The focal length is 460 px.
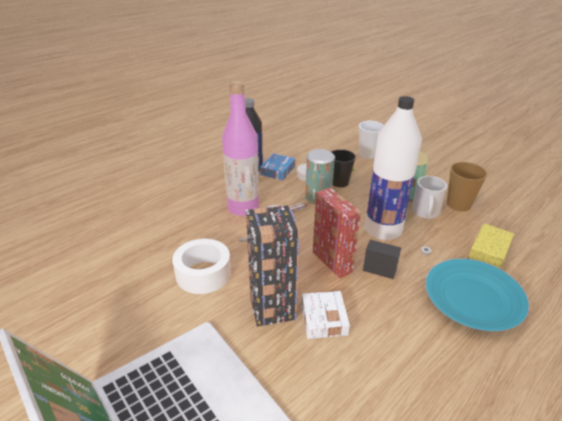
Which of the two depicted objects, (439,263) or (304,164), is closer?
(439,263)

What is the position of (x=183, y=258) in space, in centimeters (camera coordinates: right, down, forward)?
(-19.1, 9.5, 90.8)

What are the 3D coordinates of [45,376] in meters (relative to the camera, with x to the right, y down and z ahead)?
(-0.290, 0.205, 0.573)

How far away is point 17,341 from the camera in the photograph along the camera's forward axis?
0.584 meters

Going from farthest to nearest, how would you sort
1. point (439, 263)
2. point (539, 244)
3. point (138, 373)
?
point (539, 244) > point (439, 263) > point (138, 373)

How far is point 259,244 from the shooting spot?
702 mm

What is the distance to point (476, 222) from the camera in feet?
3.503

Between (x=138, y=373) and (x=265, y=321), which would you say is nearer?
(x=138, y=373)

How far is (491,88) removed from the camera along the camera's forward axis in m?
1.803

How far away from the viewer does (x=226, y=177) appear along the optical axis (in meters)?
1.045

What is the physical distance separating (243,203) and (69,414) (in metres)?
0.600

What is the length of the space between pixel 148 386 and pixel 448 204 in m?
0.804

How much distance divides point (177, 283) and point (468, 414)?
1.854 feet

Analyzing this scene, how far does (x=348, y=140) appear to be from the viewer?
1.413 metres

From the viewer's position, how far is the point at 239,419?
2.145 ft

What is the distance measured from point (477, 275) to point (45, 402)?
0.776 metres

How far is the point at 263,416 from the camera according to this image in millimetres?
656
